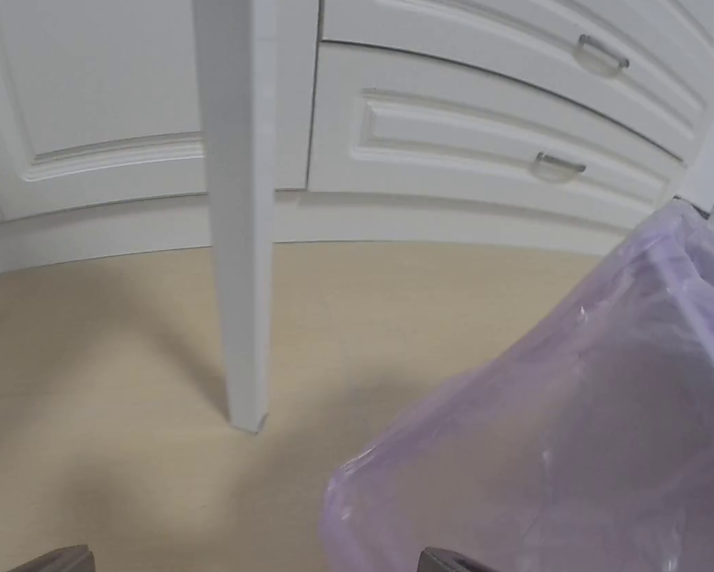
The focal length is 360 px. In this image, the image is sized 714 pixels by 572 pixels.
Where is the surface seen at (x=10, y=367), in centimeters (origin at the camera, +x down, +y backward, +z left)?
(6.7, -25.7, 36.2)

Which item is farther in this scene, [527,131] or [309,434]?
[527,131]

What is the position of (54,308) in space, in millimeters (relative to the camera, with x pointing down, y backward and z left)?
(8, -337, 362)

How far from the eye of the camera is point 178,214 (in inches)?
17.28

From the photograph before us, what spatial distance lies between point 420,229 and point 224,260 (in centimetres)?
45.0

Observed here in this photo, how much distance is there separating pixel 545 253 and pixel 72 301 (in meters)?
0.787

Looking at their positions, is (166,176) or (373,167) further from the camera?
(373,167)

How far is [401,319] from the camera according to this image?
0.440 meters

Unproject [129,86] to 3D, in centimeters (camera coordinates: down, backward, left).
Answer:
(-23.1, -32.3, 22.3)

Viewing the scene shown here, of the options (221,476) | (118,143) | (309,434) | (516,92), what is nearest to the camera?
(221,476)

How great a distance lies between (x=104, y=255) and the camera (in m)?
0.428

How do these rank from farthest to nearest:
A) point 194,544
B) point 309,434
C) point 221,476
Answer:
point 309,434 → point 221,476 → point 194,544

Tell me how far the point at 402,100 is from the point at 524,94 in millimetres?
182

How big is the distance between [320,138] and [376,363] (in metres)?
0.275

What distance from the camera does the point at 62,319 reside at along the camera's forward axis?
1.067 feet

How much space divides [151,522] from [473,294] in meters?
0.477

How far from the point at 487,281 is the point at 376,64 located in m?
0.331

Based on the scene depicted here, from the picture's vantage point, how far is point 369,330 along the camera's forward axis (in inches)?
16.25

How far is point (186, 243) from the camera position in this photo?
46.8 cm

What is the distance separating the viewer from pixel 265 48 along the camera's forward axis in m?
0.130

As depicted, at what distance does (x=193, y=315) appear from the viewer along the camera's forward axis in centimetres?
37.4

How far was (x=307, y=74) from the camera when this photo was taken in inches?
15.30
